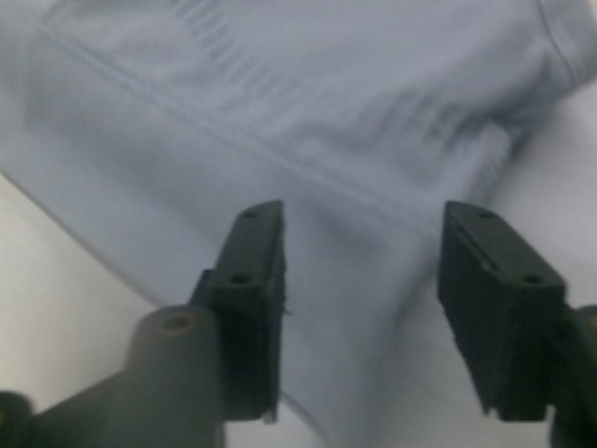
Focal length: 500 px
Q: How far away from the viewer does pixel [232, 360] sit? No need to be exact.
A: Maybe 75 millimeters.
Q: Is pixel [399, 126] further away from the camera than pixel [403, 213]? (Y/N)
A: Y
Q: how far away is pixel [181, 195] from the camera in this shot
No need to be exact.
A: It's 154 millimeters away.
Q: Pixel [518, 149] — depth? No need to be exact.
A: The camera is 164 millimeters from pixel [518, 149].
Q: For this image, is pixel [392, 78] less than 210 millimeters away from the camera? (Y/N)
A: Y
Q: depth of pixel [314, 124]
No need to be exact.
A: Roughly 156 millimeters from the viewpoint.
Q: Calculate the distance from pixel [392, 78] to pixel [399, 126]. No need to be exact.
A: roughly 20 millimeters
